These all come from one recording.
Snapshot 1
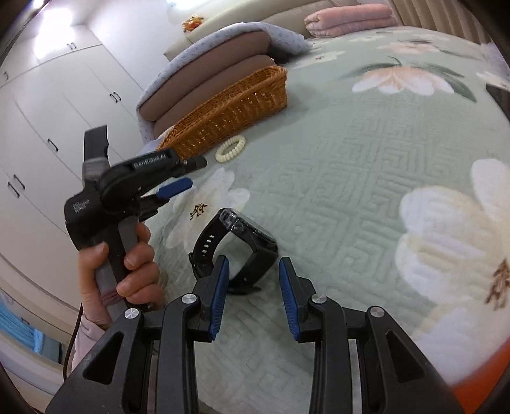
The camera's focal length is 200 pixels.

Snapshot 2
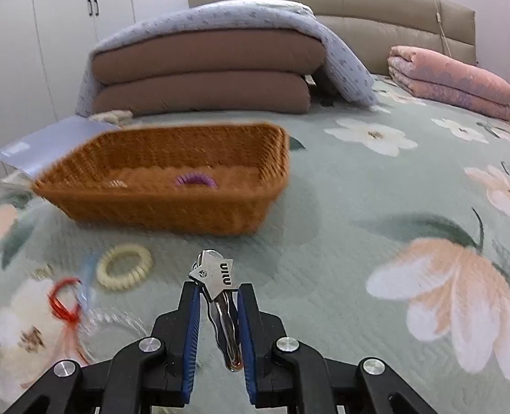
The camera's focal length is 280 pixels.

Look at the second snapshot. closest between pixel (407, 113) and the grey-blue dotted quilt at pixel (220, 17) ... grey-blue dotted quilt at pixel (220, 17)
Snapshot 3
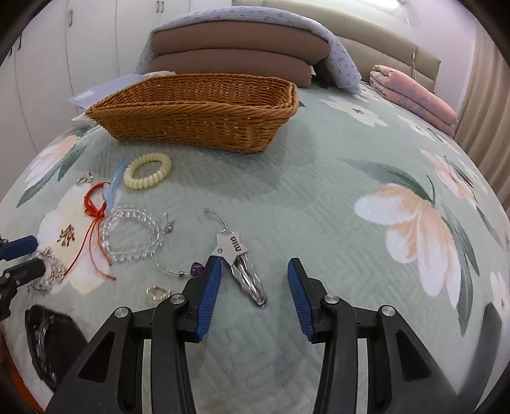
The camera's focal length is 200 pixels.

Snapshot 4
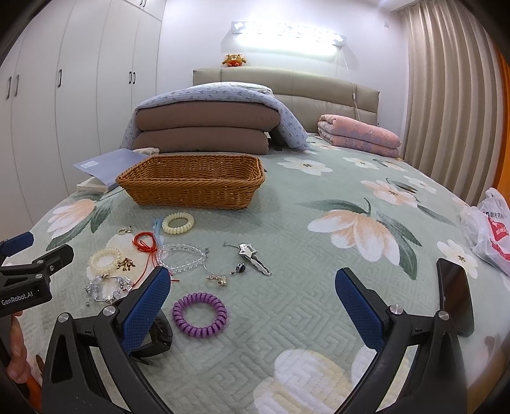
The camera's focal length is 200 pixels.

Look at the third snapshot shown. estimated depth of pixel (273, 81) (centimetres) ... 27
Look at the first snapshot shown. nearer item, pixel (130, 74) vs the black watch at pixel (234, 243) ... black watch at pixel (234, 243)
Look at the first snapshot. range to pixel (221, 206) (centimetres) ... 22
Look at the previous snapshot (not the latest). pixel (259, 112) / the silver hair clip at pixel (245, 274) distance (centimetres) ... 13
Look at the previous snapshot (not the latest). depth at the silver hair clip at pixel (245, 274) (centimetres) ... 12
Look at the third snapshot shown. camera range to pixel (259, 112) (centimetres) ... 15
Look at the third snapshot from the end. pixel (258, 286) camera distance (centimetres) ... 22
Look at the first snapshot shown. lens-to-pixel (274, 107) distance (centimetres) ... 29
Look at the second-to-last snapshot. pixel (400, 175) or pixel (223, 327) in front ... pixel (223, 327)
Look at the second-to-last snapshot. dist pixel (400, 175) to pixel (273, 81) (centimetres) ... 25
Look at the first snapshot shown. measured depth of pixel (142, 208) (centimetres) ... 22
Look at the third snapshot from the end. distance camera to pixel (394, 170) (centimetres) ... 40
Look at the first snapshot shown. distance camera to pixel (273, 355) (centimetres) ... 10
